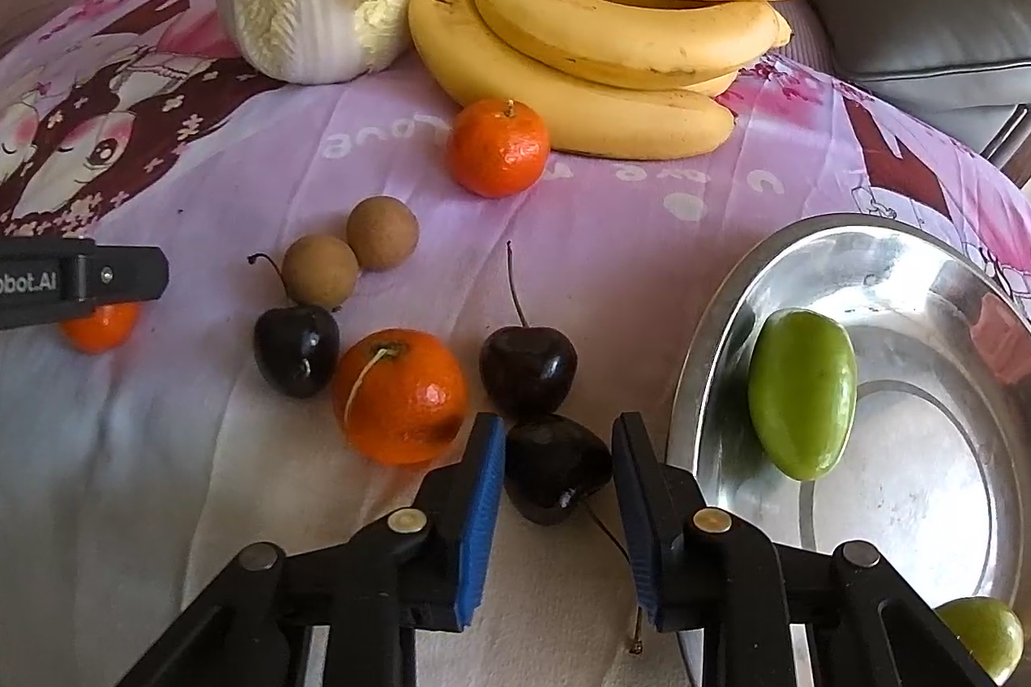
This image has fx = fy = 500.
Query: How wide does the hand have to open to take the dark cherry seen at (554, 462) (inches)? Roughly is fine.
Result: 1 inch
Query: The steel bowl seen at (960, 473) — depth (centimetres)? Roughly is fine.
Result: 15 centimetres
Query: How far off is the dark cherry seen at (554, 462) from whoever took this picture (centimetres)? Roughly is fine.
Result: 12 centimetres
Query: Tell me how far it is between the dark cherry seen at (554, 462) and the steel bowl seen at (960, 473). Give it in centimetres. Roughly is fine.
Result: 18 centimetres
